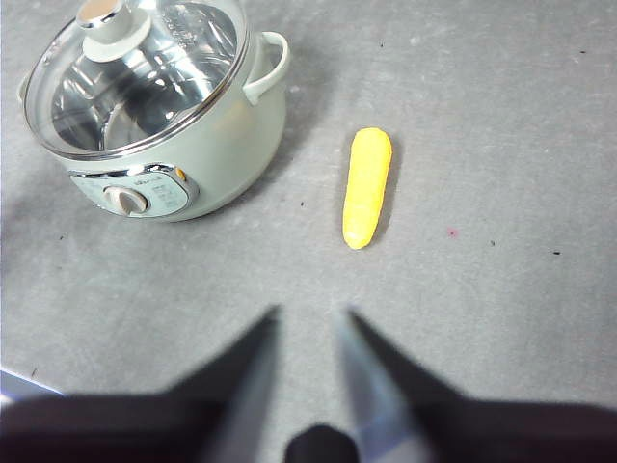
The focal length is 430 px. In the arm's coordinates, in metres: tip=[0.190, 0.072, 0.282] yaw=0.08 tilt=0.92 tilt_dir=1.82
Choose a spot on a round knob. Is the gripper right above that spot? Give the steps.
Round knob: pixel (127, 202)
Where the gripper would land: (385, 433)
Error right in the picture ≈ -0.216 m
Error up in the picture ≈ 0.189 m
Picture right, in the arm's axes = (cos(yaw), sin(yaw)) = (cos(0.08), sin(0.08)) = (0.997, 0.080)
Picture up, in the arm's axes = (-sin(yaw), cos(yaw)) = (-0.080, 0.997)
Move = error right * picture right + error up * picture up = -0.216 * (0.997, 0.080) + 0.189 * (-0.080, 0.997) = (-0.230, 0.171) m
Goal = tip + move = (0.190, 0.072) + (-0.230, 0.171) = (-0.040, 0.243) m
Length of the move = sqrt((-0.230)^2 + 0.171^2) = 0.287 m
Lined up (within 0.02 m)? 0.287 >= 0.02, so no
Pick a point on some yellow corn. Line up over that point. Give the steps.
Yellow corn: pixel (371, 147)
Where the gripper would land: (385, 433)
Error right in the picture ≈ 0.009 m (as if seen from straight overhead; perspective puts the point's pixel left of the landing spot)
Error up in the picture ≈ 0.253 m
Picture right, in the arm's axes = (cos(yaw), sin(yaw)) = (cos(0.08), sin(0.08)) = (0.997, 0.080)
Picture up, in the arm's axes = (-sin(yaw), cos(yaw)) = (-0.080, 0.997)
Move = error right * picture right + error up * picture up = 0.009 * (0.997, 0.080) + 0.253 * (-0.080, 0.997) = (-0.011, 0.253) m
Goal = tip + move = (0.190, 0.072) + (-0.011, 0.253) = (0.179, 0.325) m
Length of the move = sqrt((-0.011)^2 + 0.253^2) = 0.253 m
Lined up before moving (within 0.02 m)? 0.253 >= 0.02, so no
